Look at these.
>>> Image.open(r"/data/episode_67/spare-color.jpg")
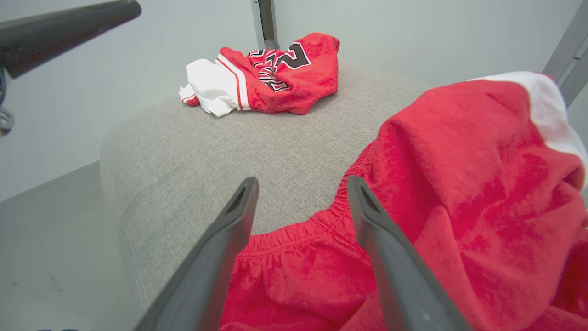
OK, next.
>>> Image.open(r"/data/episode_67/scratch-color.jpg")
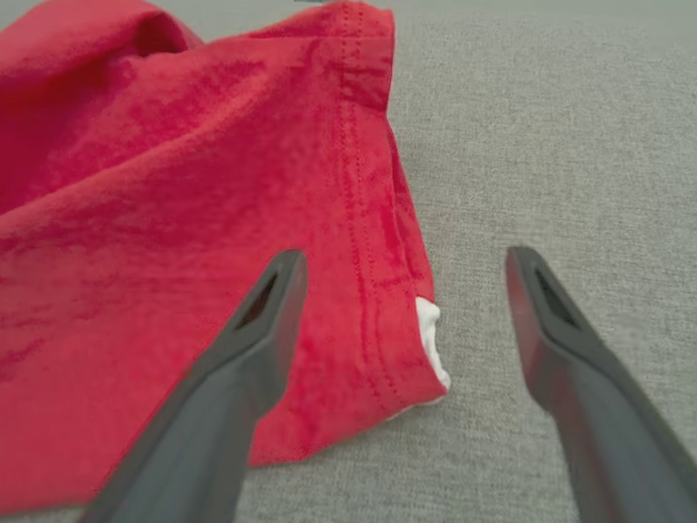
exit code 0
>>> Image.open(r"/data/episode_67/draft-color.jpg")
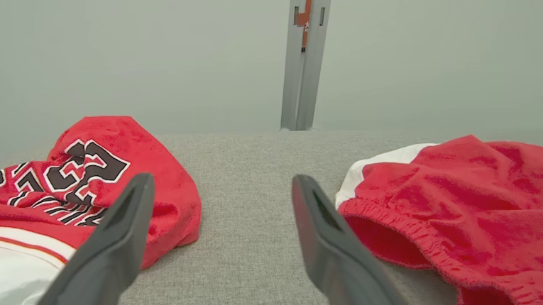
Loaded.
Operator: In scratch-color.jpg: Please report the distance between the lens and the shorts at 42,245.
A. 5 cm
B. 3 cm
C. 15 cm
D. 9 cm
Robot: C.
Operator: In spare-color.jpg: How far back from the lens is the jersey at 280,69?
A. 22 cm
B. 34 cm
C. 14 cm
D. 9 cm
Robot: B.
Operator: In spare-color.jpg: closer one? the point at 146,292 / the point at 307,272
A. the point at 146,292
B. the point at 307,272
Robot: B.
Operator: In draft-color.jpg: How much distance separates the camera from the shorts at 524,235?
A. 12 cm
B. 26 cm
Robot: B.
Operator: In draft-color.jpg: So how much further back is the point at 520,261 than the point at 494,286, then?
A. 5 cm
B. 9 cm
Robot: A.
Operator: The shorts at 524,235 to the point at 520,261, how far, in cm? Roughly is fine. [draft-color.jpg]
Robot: 2 cm
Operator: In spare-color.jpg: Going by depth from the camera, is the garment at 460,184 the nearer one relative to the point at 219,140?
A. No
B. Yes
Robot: B.
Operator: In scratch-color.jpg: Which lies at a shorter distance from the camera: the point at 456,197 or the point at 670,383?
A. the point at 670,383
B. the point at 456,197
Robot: A.
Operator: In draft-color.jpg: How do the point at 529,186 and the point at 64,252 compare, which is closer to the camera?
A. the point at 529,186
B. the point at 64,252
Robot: B.
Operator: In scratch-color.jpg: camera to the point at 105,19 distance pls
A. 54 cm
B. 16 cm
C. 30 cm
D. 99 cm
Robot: B.
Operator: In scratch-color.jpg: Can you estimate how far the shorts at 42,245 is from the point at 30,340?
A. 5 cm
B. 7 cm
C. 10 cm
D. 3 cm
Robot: D.
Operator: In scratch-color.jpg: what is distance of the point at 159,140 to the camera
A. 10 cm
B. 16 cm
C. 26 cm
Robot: B.
